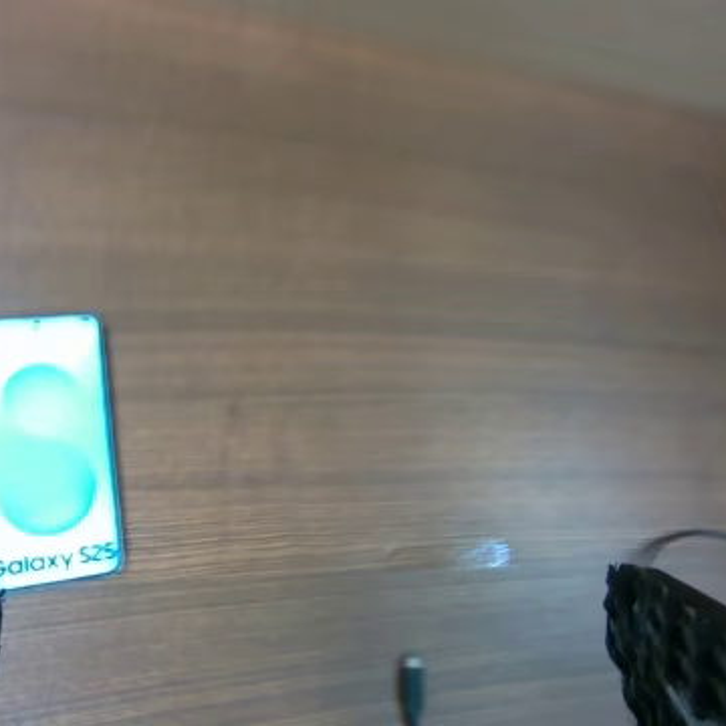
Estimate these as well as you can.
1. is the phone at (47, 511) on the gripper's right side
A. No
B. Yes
A
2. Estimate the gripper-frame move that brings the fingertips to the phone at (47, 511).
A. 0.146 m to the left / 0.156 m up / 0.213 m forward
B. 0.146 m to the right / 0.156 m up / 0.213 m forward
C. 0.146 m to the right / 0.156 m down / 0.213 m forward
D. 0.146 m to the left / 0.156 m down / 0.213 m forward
D
